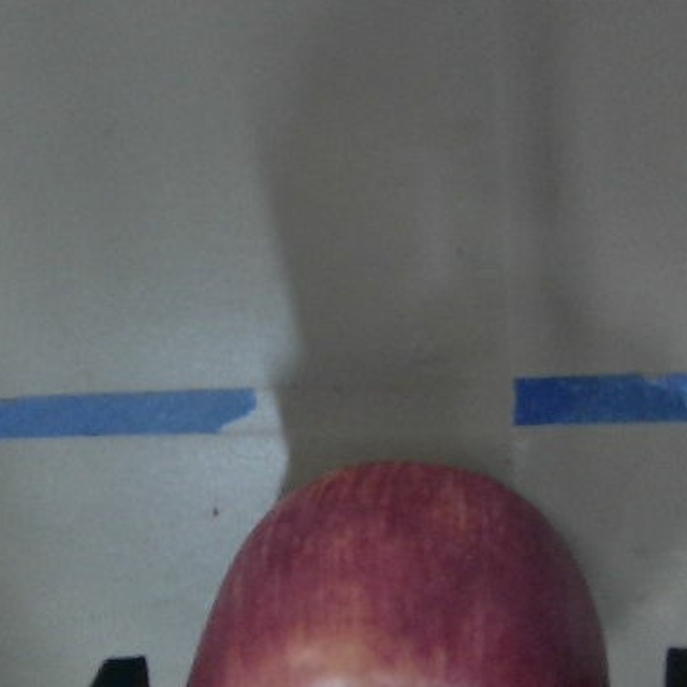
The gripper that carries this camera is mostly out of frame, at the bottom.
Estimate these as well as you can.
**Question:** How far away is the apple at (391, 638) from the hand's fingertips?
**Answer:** 4.2cm.

